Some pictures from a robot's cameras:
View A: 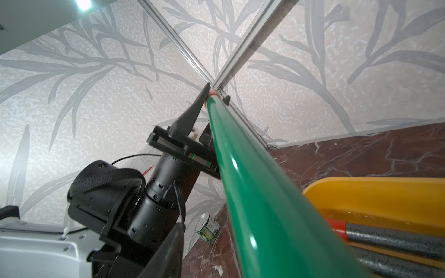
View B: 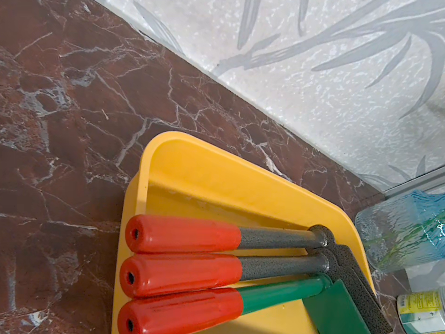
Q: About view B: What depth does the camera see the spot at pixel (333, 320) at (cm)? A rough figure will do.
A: 40 centimetres
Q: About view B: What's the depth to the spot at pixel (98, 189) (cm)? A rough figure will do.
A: 29 centimetres
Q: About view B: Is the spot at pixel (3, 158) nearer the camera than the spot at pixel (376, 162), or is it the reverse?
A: The spot at pixel (3, 158)
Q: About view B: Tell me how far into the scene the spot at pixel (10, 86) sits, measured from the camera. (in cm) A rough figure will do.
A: 28 centimetres
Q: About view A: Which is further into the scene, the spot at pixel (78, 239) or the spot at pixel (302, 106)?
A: The spot at pixel (302, 106)
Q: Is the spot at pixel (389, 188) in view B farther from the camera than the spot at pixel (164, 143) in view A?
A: Yes
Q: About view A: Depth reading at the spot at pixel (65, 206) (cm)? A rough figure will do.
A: 55 centimetres
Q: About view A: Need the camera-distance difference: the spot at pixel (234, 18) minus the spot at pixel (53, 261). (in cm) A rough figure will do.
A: 31 centimetres
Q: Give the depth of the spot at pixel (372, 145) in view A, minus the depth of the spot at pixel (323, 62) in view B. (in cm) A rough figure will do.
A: -21 centimetres
